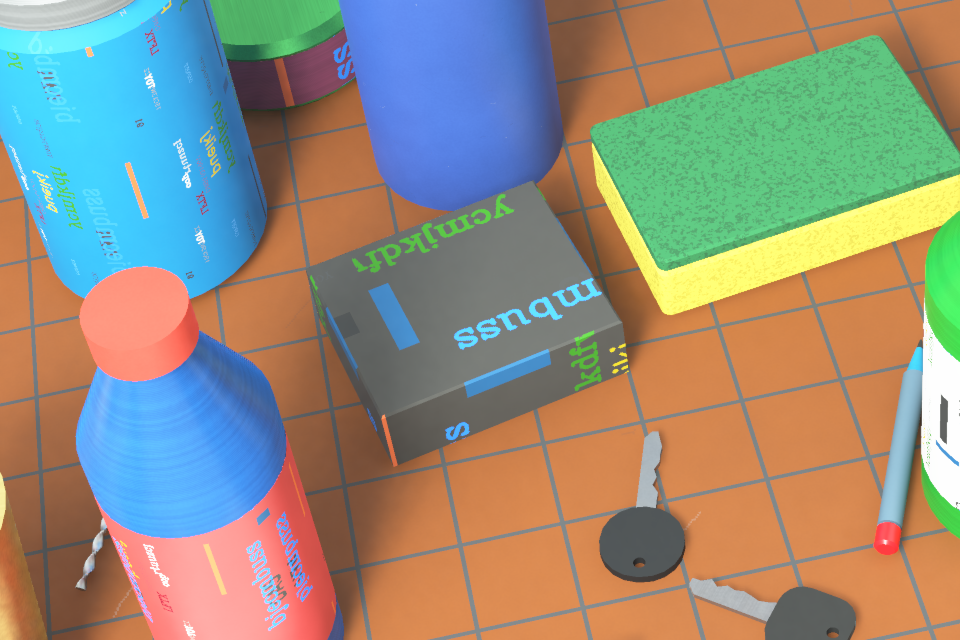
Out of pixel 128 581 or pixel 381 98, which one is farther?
pixel 381 98

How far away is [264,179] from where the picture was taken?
0.897m

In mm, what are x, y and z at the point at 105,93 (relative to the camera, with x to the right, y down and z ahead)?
(-123, -74, 774)

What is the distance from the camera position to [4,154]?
3.035ft

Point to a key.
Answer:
(786, 614)

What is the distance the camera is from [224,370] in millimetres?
656

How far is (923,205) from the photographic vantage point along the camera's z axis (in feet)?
2.704

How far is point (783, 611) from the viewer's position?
2.418ft

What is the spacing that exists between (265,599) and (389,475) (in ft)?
0.352

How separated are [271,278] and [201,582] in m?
0.202

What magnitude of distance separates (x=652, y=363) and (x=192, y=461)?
0.215 metres

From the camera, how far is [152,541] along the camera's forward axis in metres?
0.670

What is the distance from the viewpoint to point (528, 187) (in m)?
0.838

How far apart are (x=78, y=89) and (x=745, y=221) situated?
230 millimetres

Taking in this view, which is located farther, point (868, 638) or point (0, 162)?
point (0, 162)

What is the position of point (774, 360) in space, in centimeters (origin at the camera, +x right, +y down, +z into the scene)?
(10.1, 1.4, 80.7)

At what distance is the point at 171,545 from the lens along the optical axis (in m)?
0.670

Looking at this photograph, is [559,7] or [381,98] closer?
[381,98]
